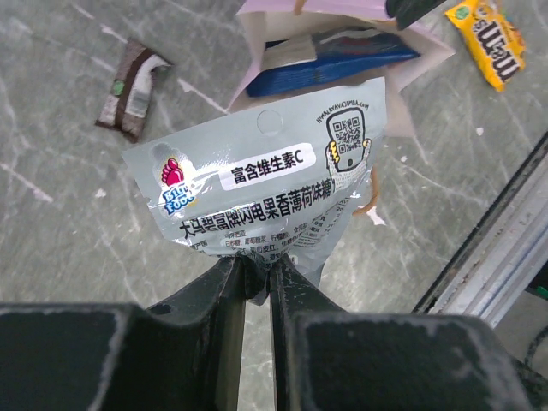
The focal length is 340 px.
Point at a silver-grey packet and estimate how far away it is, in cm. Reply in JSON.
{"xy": [259, 183], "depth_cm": 10.5}
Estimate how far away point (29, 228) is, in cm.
43.8
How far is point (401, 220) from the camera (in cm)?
44.4
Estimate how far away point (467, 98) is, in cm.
43.2
